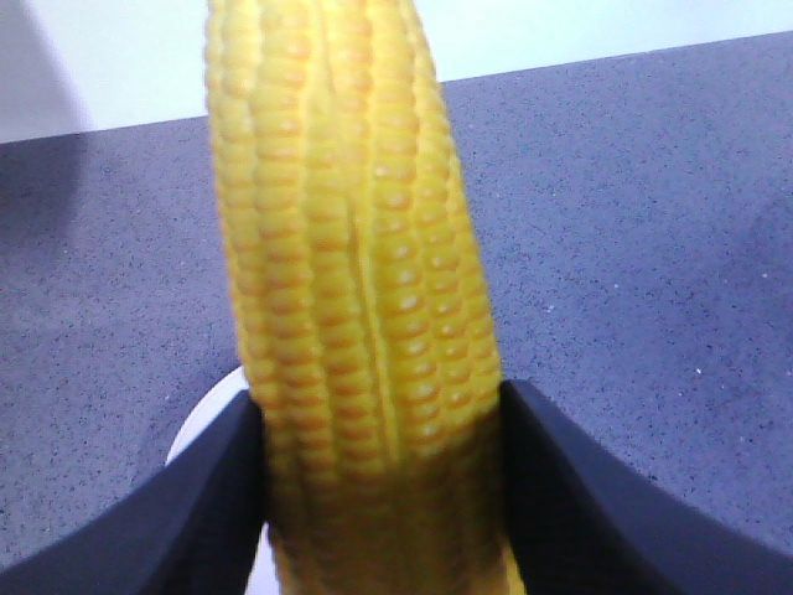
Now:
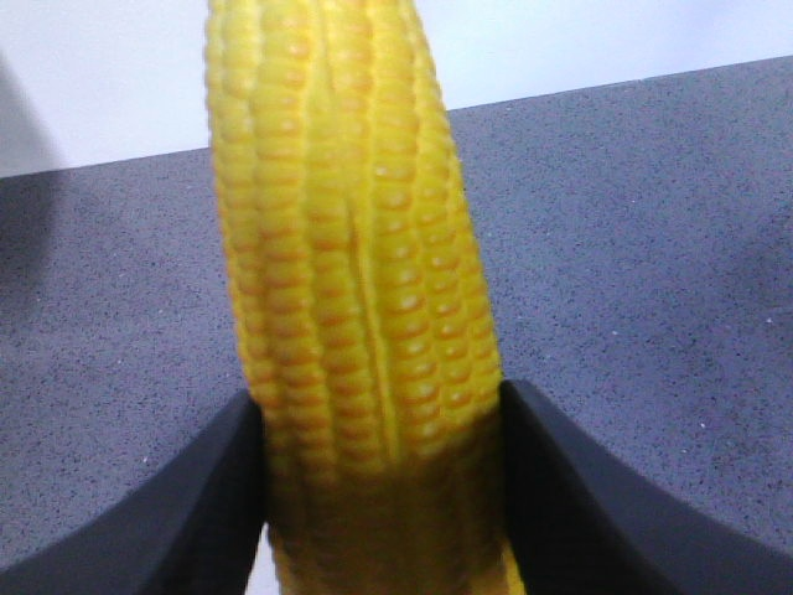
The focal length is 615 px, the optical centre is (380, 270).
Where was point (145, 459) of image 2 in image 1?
[167, 397]
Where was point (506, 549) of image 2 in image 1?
moved
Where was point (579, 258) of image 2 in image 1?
[583, 217]
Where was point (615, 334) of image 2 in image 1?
[616, 287]
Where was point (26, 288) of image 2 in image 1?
[54, 241]
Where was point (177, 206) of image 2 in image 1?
[199, 166]
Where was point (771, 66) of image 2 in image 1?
[773, 40]
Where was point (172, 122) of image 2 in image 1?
[195, 86]
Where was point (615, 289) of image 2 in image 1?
[617, 245]
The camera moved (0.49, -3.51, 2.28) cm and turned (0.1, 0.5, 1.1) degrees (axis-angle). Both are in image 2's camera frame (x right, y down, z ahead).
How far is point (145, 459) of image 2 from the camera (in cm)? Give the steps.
Same point in image 1: (167, 397)
Lens distortion: small
With the camera's turn undone = (167, 397) rotated by (-0.1, -0.5, -1.1) degrees = (163, 403)
Shift in y = 403 - 459 = -56 px
Pixels from centre = 403 - 270 = 133 px
Depth = (focal length * move down - pixels from centre * move ahead) / shift = (615 * (-3.51) - 133 * 2.28) / (-56) = (-2158.65 - 303.24) / (-56) = -2461.89 / (-56) = 44.0 cm
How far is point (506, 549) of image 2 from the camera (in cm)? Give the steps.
Same point in image 1: it moved, so can't triangulate
Estimated depth: about 10.8 cm
